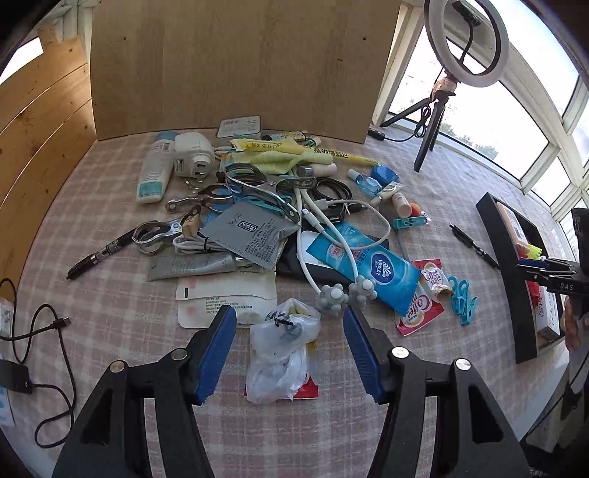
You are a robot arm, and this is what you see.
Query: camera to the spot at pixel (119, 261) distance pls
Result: 19.6 centimetres
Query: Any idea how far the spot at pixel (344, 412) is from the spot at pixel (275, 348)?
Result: 9.9 centimetres
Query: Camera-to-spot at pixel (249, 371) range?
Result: 14.9 centimetres
